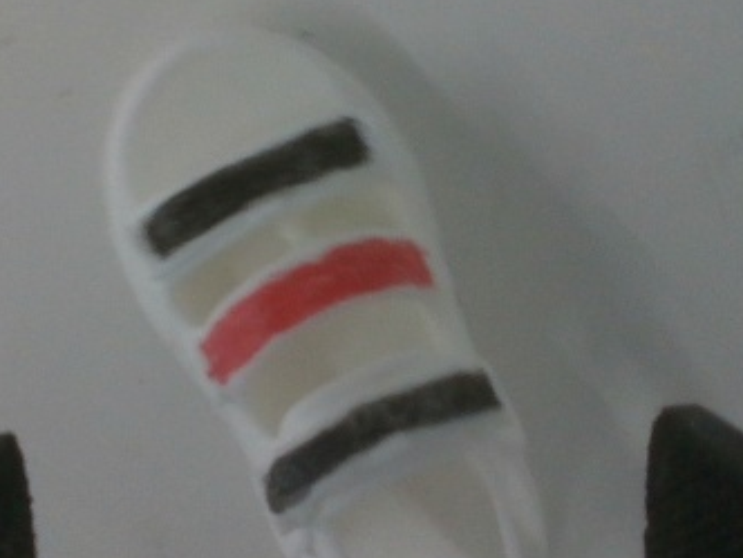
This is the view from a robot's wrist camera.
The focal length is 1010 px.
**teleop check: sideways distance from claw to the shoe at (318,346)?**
0.4 centimetres to the left

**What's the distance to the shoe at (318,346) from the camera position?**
16.6 centimetres

